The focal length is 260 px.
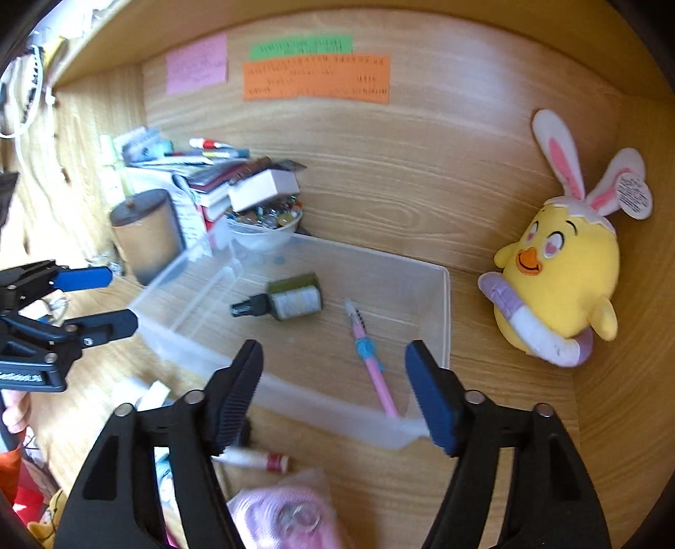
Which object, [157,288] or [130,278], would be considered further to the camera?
[130,278]

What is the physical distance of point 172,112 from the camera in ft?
1.097

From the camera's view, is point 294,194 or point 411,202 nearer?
point 411,202

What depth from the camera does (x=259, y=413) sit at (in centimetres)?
19.8

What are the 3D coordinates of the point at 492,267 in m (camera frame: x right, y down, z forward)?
(0.237, -0.020, 0.334)

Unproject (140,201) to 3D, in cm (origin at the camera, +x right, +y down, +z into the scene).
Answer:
(-24.5, -10.1, 25.6)

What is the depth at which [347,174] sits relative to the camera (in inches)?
13.01

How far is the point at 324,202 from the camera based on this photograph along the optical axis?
0.367m

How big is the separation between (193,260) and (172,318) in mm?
64

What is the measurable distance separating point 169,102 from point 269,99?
0.725 ft

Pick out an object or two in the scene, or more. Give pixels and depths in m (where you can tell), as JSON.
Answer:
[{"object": "clear plastic bin", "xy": [439, 304]}, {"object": "pink pouch", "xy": [287, 511]}, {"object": "green dropper bottle", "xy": [291, 301], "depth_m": 0.255}, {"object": "pink pen", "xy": [371, 359], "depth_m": 0.231}, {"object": "yellow chick plush", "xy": [561, 262]}]

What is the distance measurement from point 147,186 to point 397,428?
0.400m

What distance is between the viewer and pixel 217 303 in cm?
29.0

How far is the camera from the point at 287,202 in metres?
0.351

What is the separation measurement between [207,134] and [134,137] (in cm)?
14.5

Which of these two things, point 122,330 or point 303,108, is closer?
point 122,330

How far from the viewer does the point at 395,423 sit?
132 millimetres

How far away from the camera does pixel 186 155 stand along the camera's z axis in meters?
0.304
